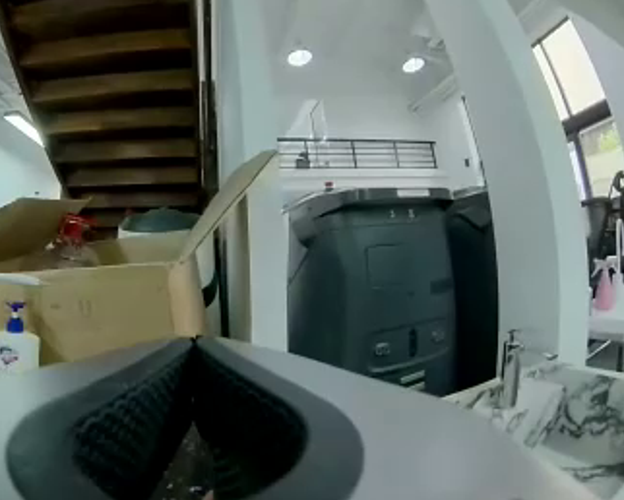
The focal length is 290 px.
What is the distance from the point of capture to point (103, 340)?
0.426 m

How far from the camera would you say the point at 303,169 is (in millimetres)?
5699

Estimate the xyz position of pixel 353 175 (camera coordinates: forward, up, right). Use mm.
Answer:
(6046, 1474, 879)

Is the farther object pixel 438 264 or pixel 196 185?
pixel 196 185

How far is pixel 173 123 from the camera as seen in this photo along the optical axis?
172.3cm

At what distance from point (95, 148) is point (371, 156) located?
211.73 inches

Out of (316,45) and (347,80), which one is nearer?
(316,45)

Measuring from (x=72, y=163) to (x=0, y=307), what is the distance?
198.3cm

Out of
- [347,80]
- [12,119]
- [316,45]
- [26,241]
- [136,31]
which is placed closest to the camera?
[26,241]

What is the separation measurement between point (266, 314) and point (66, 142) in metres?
2.147

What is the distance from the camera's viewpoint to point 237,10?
76.9cm

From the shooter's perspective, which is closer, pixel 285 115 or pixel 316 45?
pixel 316 45

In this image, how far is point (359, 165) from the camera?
238.96 inches

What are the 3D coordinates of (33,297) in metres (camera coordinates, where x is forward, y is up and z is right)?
(0.374, -0.112, -0.482)

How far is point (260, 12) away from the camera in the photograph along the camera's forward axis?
79.7 cm

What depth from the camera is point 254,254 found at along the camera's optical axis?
0.759 metres

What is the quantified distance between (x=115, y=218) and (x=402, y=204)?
2310 mm

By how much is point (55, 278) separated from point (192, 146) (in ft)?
6.062

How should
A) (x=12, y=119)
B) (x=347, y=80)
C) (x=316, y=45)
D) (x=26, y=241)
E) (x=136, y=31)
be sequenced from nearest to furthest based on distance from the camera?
(x=26, y=241) → (x=136, y=31) → (x=12, y=119) → (x=316, y=45) → (x=347, y=80)

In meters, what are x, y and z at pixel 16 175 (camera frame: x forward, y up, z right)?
(2.291, 0.818, -3.554)

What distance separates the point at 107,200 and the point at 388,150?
18.348 feet

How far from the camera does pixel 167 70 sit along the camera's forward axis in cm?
148.8

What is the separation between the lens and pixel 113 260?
87.0 centimetres
